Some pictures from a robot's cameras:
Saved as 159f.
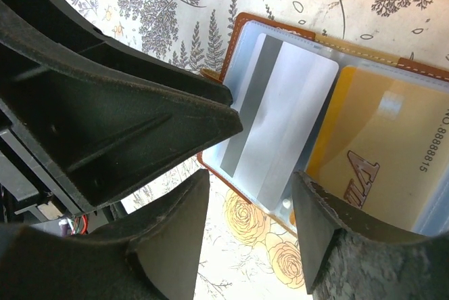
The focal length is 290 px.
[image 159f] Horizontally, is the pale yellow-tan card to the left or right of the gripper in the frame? Right.
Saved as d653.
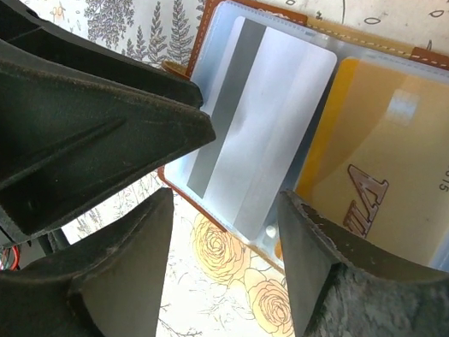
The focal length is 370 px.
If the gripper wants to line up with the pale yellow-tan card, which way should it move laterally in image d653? Right.
